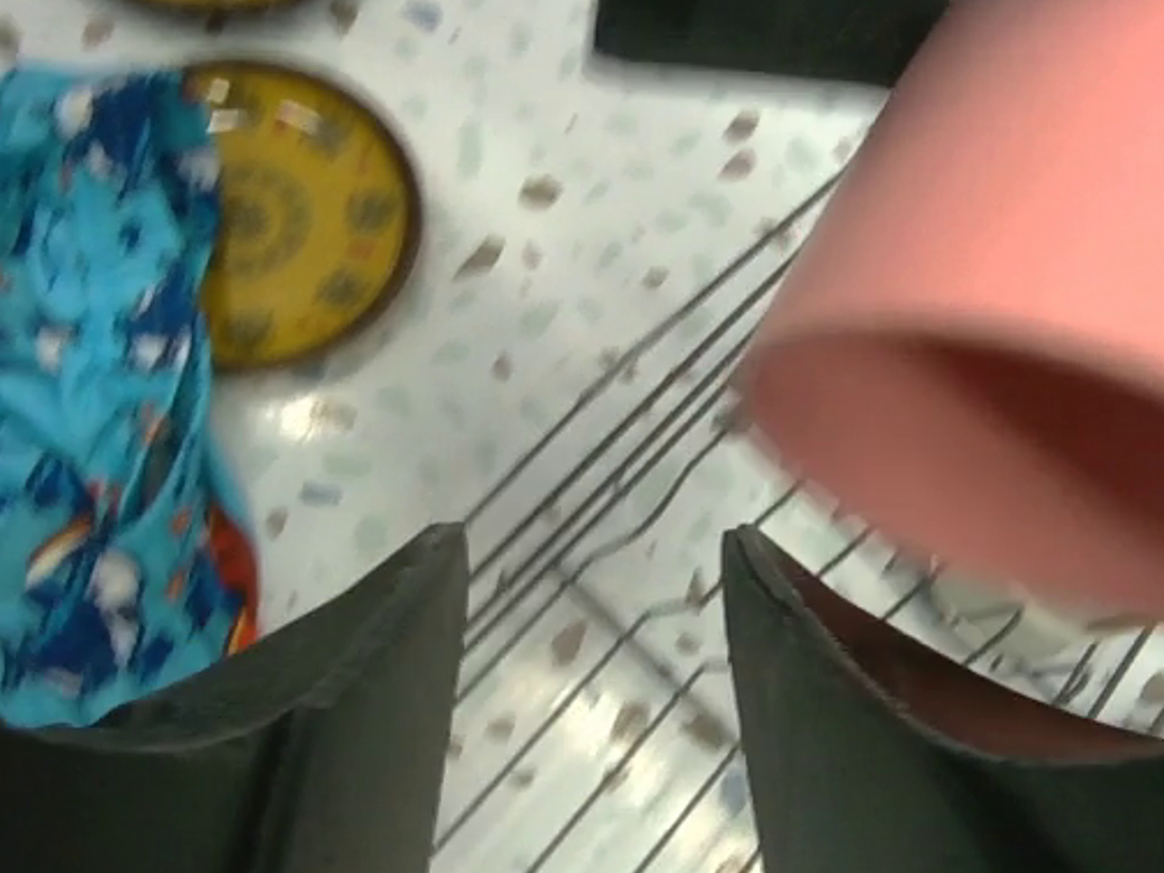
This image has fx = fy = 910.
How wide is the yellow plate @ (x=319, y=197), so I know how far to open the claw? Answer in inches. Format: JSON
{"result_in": 3.3}
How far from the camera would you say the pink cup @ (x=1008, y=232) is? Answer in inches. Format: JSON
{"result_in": 3.8}
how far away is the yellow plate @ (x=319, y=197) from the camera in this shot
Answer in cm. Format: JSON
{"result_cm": 40.0}
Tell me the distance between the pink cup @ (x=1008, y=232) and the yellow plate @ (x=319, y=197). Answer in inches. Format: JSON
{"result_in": 14.0}
